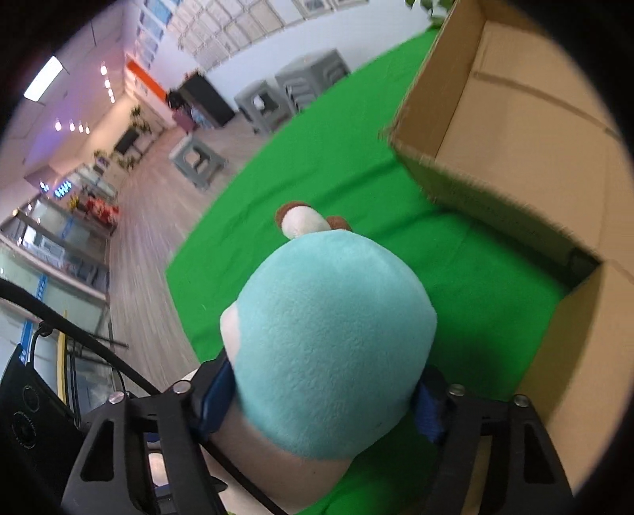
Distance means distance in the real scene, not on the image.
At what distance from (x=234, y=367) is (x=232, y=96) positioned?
2.820 m

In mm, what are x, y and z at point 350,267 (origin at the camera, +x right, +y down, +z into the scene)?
(11, -1, 83)

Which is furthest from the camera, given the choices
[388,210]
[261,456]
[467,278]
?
[388,210]

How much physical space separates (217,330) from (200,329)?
3.3 cm

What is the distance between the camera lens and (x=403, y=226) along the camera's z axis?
0.682ft

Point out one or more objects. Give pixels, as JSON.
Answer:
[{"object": "box", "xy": [527, 131]}]

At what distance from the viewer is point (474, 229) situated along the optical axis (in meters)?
0.178

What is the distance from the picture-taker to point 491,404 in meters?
0.061

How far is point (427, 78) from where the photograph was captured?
17.2 centimetres

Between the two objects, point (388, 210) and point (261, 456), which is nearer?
point (261, 456)

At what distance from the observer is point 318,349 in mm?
75

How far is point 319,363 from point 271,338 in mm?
18

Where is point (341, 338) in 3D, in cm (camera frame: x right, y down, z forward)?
(0.8, 2.1, 7.6)

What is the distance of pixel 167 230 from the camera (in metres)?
1.840

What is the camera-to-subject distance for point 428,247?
19.0 centimetres

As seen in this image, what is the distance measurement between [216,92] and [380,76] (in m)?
2.668

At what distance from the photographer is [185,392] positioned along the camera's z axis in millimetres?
70

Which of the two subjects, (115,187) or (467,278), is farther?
(115,187)
